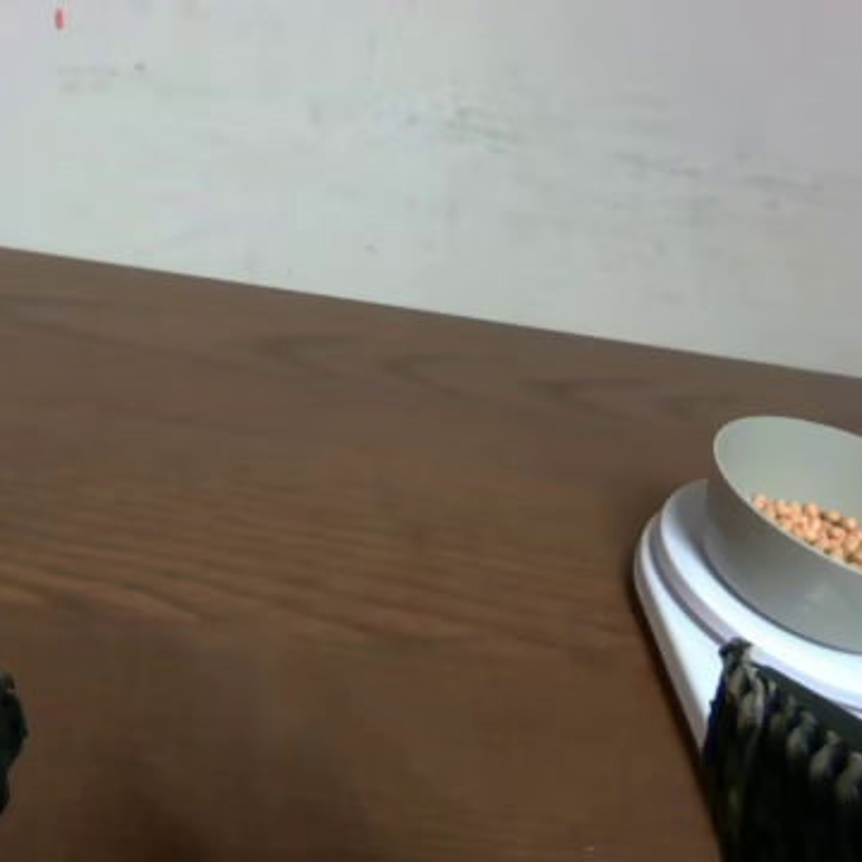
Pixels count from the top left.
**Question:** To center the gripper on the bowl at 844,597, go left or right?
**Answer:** Right

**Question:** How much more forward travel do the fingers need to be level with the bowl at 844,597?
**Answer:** Roughly 0.160 metres

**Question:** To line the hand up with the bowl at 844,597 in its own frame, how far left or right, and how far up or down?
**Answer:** 0.177 metres right, 0.110 metres down

